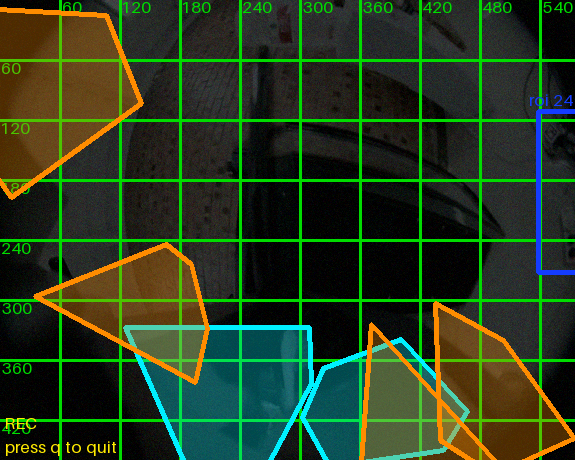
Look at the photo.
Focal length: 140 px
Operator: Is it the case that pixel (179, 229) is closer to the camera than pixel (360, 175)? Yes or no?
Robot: no
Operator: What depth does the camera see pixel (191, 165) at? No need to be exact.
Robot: 62 cm
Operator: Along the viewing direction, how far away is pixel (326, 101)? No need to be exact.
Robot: 52 cm
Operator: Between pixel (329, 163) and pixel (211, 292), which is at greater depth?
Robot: pixel (211, 292)
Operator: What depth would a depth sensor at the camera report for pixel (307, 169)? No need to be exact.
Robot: 22 cm
